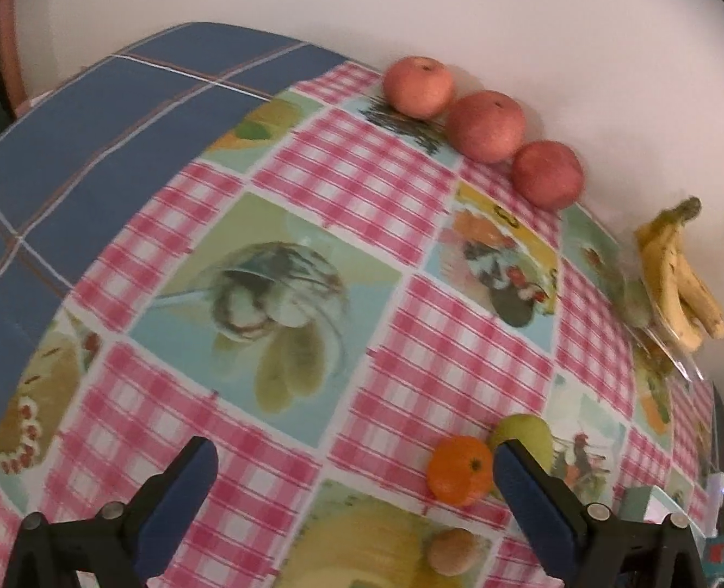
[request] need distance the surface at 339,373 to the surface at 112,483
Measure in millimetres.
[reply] 130 millimetres
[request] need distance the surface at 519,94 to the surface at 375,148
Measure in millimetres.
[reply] 207 millimetres
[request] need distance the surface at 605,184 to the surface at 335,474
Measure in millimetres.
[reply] 425 millimetres
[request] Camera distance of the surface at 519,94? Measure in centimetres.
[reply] 30 centimetres
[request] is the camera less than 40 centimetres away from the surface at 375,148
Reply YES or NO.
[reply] YES
